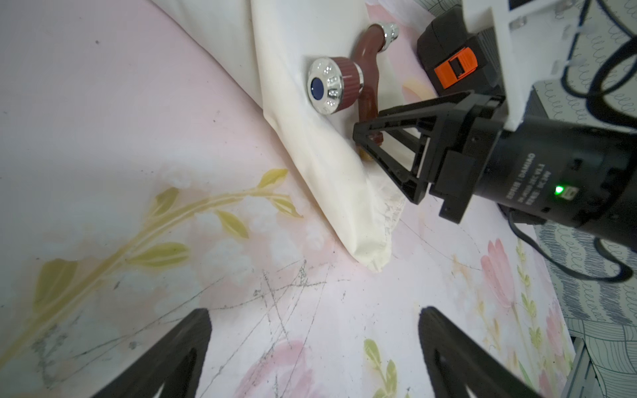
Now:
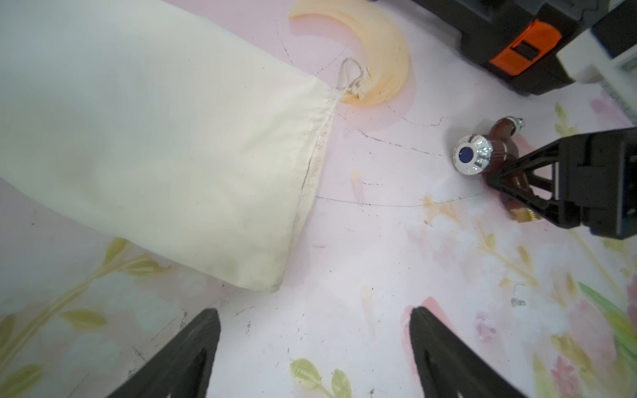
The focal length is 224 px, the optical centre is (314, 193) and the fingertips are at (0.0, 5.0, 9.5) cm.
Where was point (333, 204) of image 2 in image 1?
[407, 230]
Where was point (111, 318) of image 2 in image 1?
[252, 235]
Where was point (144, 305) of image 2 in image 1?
[278, 238]
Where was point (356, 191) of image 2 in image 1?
[420, 228]
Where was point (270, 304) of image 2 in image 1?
[360, 284]
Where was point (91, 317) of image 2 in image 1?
[237, 226]
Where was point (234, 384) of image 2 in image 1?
[325, 339]
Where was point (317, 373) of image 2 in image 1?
[379, 357]
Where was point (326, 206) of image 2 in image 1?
[403, 229]
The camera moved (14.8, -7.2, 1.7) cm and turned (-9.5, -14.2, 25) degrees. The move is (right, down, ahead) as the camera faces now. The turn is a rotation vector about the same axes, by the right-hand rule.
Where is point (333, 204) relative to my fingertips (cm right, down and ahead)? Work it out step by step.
In image 1: (407, 230)
Lens distortion: small
Corrected for the turn = (407, 230) rotated by (9.5, 14.2, -25) degrees = (480, 134)
Shift in x = 480 - 333 = 147 px
Pixels from centre = 480 - 314 = 166 px
Depth = (focal length × move right - pixels from centre × move ahead) / shift = (224 × 14.8 - 166 × 1.7) / 147 = (3315.2 - 282.2) / 147 = 3033 / 147 = 20.6 cm
Right of the camera = (x - centre x) × depth / focal length = (333 - 314) × 20.6 / 224 = 1.7 cm
Down from the camera = (y - centre y) × depth / focal length = (204 - 193) × 20.6 / 224 = 1.0 cm
From the fingertips = (right, down, depth) - fingertips = (1.7, 1.0, 20.6) - (0.0, 5.0, 9.5) = (1.7, -4.0, 11.1) cm
Is that point where the fingertips would close? no
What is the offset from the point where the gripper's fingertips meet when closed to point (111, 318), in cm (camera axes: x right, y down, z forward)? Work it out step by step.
In image 1: (252, 235)
Lens distortion: small
Corrected for the turn = (252, 235) rotated by (9.5, 14.2, -25) degrees = (323, 207)
Shift in x = 323 - 111 = 212 px
Pixels from centre = 323 - 314 = 9 px
Depth = (focal length × move right - pixels from centre × move ahead) / shift = (224 × 14.8 - 9 × 1.7) / 212 = (3315.2 - 15.3) / 212 = 3299.9 / 212 = 15.6 cm
Right of the camera ≈ -14.2 cm
Down from the camera ≈ 8.2 cm
From the fingertips = (right, down, depth) - fingertips = (-14.2, 8.2, 15.6) - (0.0, 5.0, 9.5) = (-14.2, 3.2, 6.1) cm
Is that point where the fingertips would close? no
